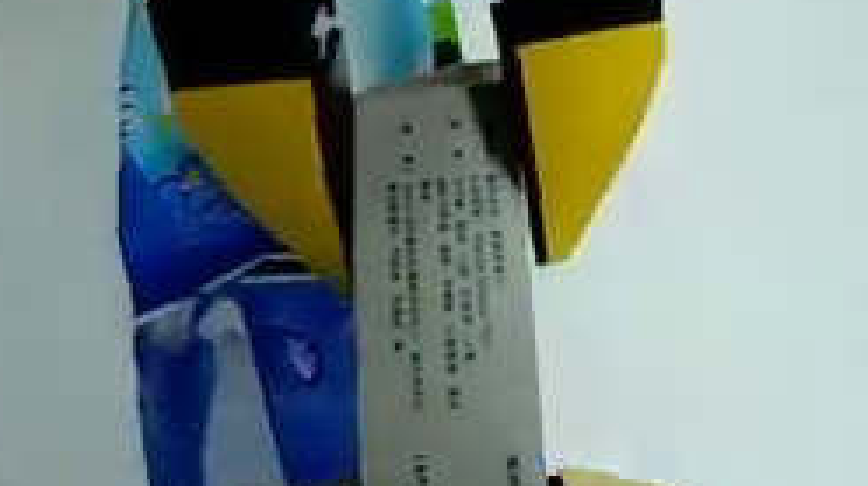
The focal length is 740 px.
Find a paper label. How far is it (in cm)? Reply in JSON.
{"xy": [439, 225], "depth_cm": 12.3}
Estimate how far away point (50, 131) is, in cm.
29.7
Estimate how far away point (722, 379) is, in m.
0.220
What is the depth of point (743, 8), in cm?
26.6
